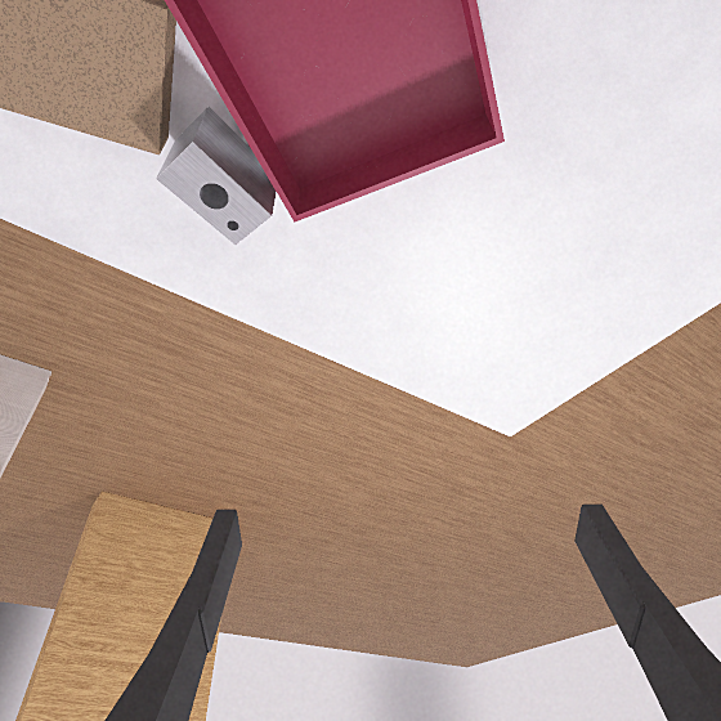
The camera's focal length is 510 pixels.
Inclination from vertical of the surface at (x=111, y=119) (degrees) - 90°
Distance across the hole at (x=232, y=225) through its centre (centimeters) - 1.0 cm
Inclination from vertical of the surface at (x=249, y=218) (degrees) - 90°
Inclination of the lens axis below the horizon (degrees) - 42°
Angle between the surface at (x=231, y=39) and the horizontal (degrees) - 0°
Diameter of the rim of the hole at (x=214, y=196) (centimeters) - 2.3 cm
